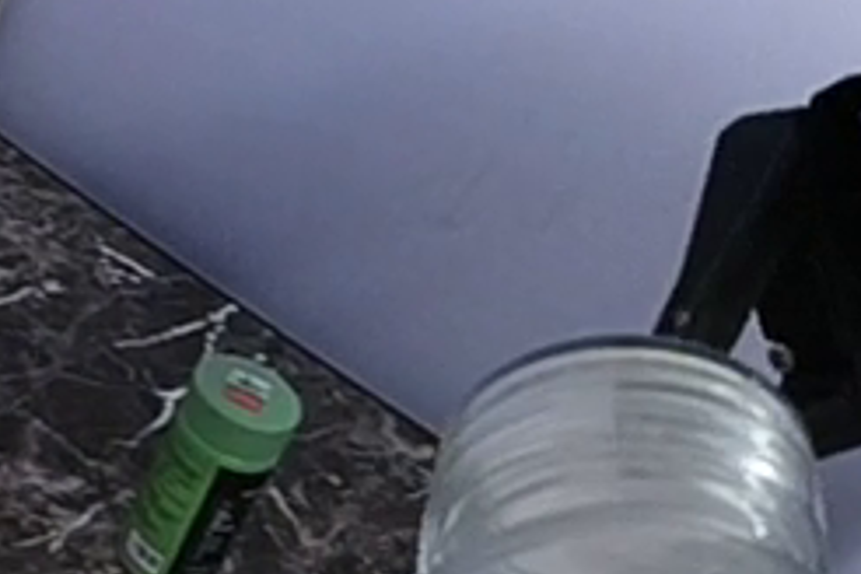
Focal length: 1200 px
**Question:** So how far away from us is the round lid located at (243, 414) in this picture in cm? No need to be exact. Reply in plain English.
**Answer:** Close to 48 cm.

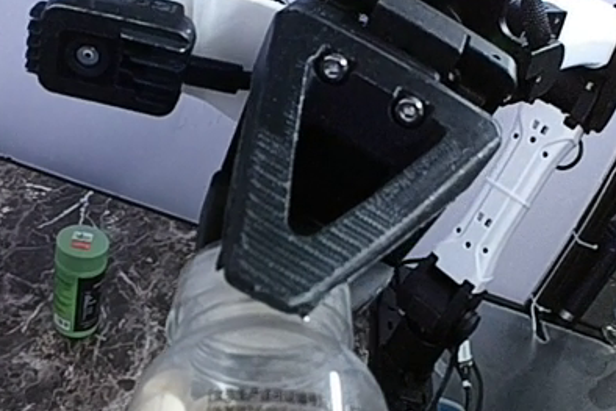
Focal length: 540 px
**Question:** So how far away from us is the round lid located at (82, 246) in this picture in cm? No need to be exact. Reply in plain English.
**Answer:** Close to 47 cm.

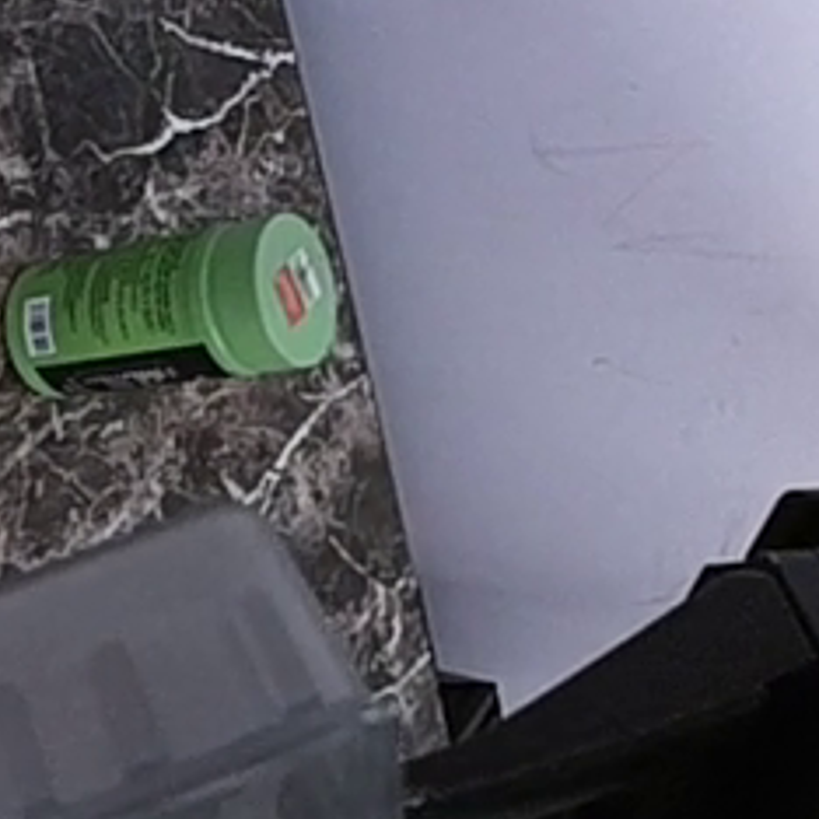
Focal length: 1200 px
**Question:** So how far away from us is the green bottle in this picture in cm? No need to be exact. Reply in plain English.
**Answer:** Close to 36 cm.

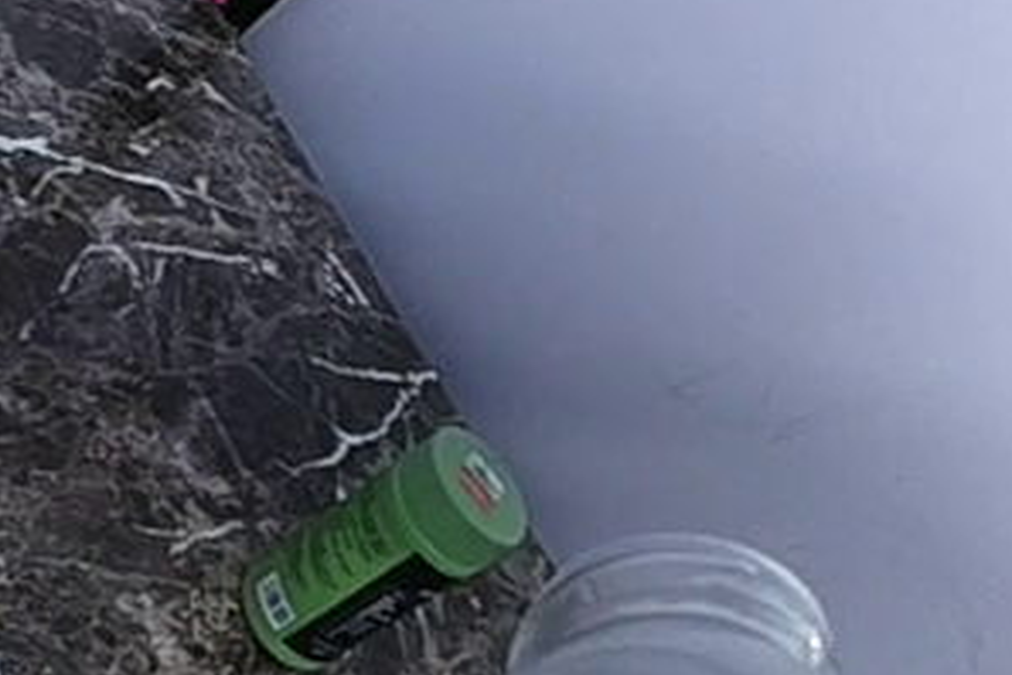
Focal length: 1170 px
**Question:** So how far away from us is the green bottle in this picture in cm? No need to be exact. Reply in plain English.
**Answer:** Close to 39 cm.

